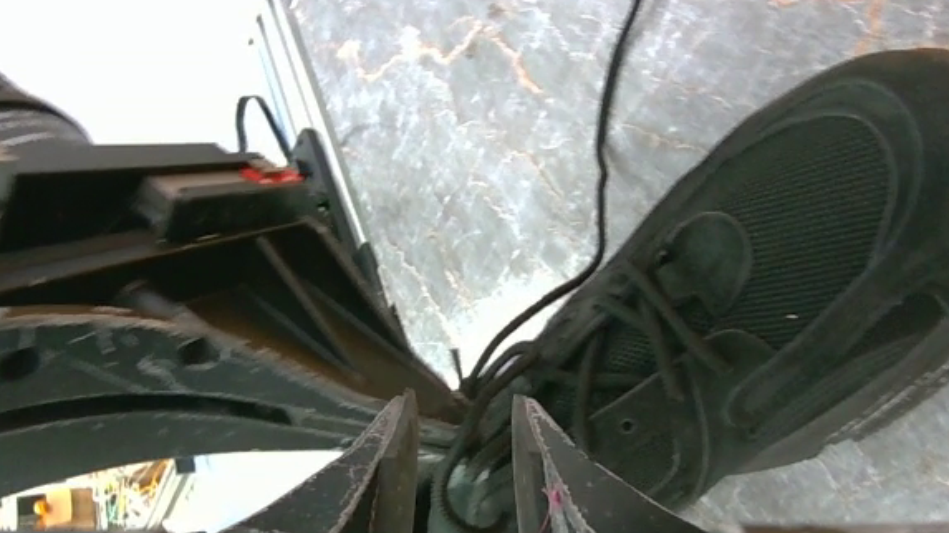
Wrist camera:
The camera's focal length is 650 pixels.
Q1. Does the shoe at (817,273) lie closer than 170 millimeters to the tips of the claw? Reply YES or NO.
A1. YES

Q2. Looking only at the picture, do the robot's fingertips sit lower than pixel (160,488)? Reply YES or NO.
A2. NO

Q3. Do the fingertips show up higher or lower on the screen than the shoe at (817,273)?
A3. lower

